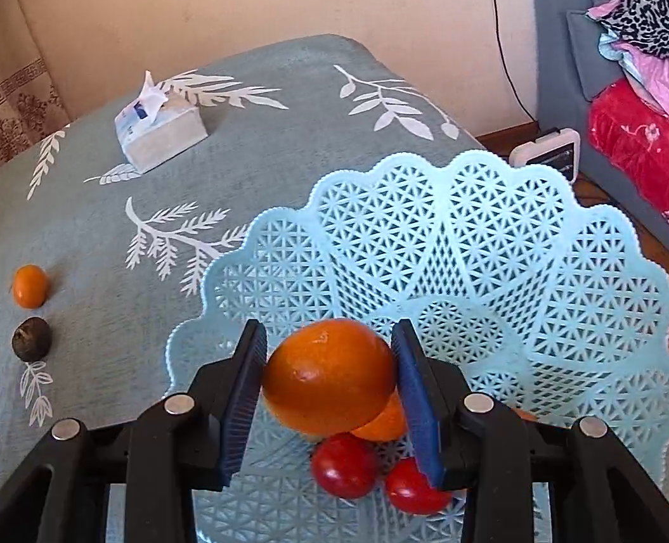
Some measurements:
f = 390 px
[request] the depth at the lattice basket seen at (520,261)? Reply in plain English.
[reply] The lattice basket seen at (520,261) lies at roughly 7.4 inches from the camera.
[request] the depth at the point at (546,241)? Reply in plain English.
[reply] The point at (546,241) lies at roughly 6.9 inches from the camera.
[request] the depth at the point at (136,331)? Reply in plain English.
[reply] The point at (136,331) lies at roughly 9.7 inches from the camera.
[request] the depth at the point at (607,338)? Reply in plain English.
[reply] The point at (607,338) lies at roughly 5.5 inches from the camera.
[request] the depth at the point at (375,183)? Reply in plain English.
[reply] The point at (375,183) lies at roughly 8.4 inches from the camera.
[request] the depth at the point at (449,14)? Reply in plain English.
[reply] The point at (449,14) lies at roughly 42.4 inches from the camera.
